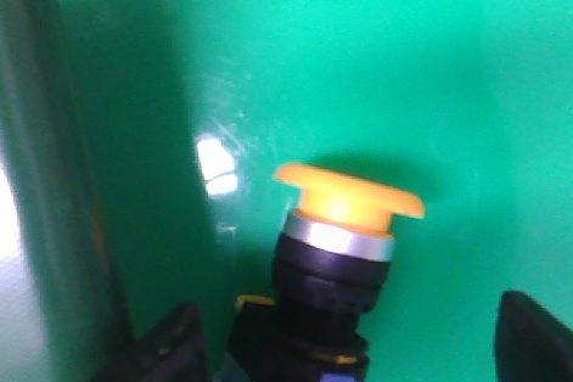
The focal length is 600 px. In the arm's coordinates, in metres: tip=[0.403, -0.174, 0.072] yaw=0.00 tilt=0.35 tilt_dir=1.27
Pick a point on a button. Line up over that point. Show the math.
Button: at (326, 268)
Spot straight below the gripper: (350, 316)
Error right in the image ≈ -0.005 m
Error up in the image ≈ 0.012 m
Image right, in the arm's axes = (cos(yaw), sin(yaw)) = (cos(0.00), sin(0.00)) = (1.000, 0.000)
Image up, in the arm's axes = (-sin(yaw), cos(yaw)) = (0.000, 1.000)
Move = error right * image right + error up * image up = -0.005 * (1.000, 0.000) + 0.012 * (0.000, 1.000) = (-0.005, 0.012) m
Target = tip + move = (0.403, -0.174) + (-0.005, 0.012) = (0.398, -0.162) m
Distance to move = sqrt((-0.005)^2 + 0.012^2) = 0.013 m
Lined up before the move (within 0.02 m)? 0.013 < 0.02, so yes
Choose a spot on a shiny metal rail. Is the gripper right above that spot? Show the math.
Shiny metal rail: at (9, 207)
Spot straight below the gripper: (350, 316)
Error right in the image ≈ -0.059 m
Error up in the image ≈ 0.030 m
Image right, in the arm's axes = (cos(yaw), sin(yaw)) = (cos(0.00), sin(0.00)) = (1.000, 0.000)
Image up, in the arm's axes = (-sin(yaw), cos(yaw)) = (0.000, 1.000)
Move = error right * image right + error up * image up = -0.059 * (1.000, 0.000) + 0.030 * (0.000, 1.000) = (-0.059, 0.030) m
Target = tip + move = (0.403, -0.174) + (-0.059, 0.030) = (0.344, -0.144) m
Distance to move = sqrt((-0.059)^2 + 0.030^2) = 0.066 m
Lined up (within 0.02 m)? 0.066 >= 0.02, so no
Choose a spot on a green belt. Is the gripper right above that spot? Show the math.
Green belt: at (571, 85)
Spot straight below the gripper: (350, 316)
Error right in the image ≈ 0.070 m
Error up in the image ≈ 0.057 m
Image right, in the arm's axes = (cos(yaw), sin(yaw)) = (cos(0.00), sin(0.00)) = (1.000, 0.000)
Image up, in the arm's axes = (-sin(yaw), cos(yaw)) = (0.000, 1.000)
Move = error right * image right + error up * image up = 0.070 * (1.000, 0.000) + 0.057 * (0.000, 1.000) = (0.070, 0.057) m
Target = tip + move = (0.403, -0.174) + (0.070, 0.057) = (0.473, -0.117) m
Distance to move = sqrt(0.070^2 + 0.057^2) = 0.090 m
Lined up (within 0.02 m)? 0.090 >= 0.02, so no
